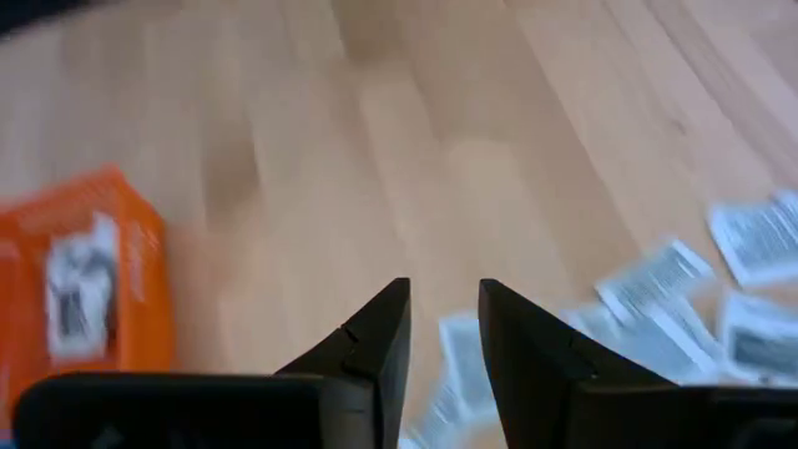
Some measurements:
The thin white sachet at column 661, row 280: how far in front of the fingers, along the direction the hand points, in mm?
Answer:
118 mm
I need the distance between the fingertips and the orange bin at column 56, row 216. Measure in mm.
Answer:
312 mm
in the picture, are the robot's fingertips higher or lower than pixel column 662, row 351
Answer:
higher
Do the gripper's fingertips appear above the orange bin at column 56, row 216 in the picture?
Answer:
no
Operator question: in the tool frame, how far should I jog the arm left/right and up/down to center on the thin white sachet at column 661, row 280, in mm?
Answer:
143 mm right and 55 mm down
